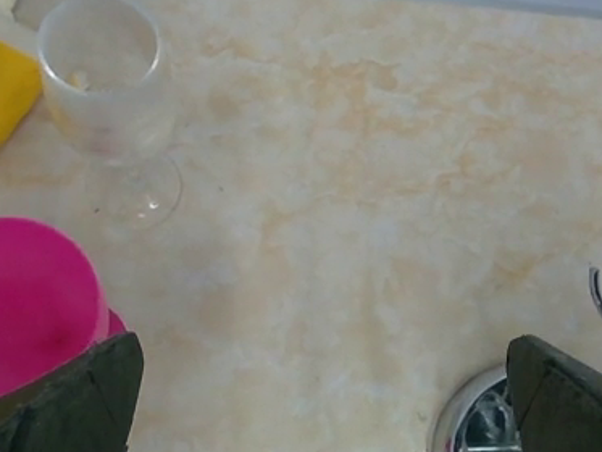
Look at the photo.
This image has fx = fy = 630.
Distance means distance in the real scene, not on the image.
Pixel (155, 354) and pixel (149, 183) are thirteen centimetres apart.
Relative to the camera, pixel (468, 276) sits at a depth of forty-nine centimetres.
Comparing pixel (330, 33) and pixel (10, 123), the more distant object is pixel (330, 33).
In this photo, of pixel (155, 284) and pixel (514, 152), the more distant one is pixel (514, 152).
